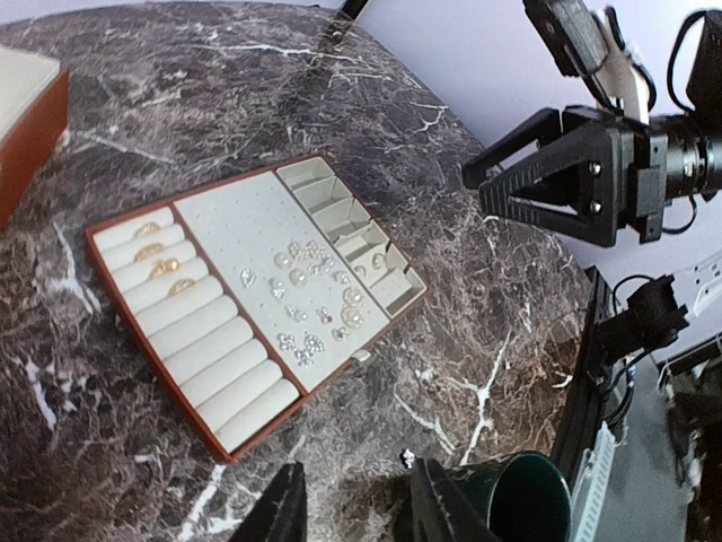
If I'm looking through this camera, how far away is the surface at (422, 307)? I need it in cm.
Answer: Roughly 33.8 centimetres from the viewpoint.
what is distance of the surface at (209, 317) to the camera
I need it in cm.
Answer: Depth: 20.9 centimetres.
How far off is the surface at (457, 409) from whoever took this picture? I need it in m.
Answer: About 0.299 metres.
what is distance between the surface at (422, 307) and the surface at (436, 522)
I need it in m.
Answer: approx 0.273 metres
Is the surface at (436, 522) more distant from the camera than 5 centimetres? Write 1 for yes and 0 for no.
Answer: 1
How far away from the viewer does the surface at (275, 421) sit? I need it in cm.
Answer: About 19.8 centimetres.
